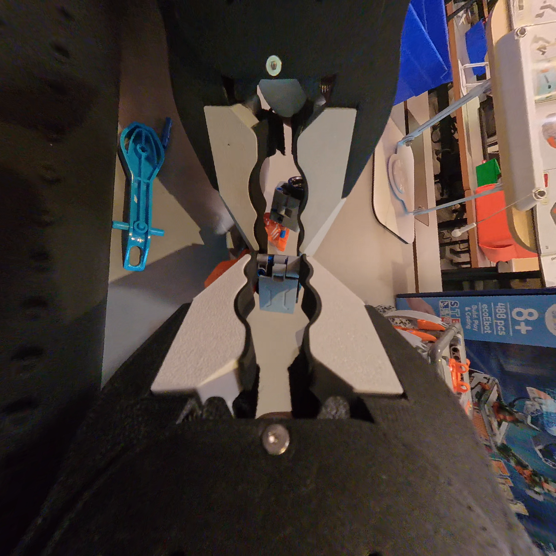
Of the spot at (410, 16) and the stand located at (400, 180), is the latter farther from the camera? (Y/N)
Y.
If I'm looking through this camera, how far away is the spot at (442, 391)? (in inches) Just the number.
2.5
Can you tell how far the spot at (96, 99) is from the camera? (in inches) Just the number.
5.3
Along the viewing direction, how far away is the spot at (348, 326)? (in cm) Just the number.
8.3
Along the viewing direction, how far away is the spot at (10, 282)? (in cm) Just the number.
10.4
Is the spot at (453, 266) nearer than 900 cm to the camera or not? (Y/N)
Y.
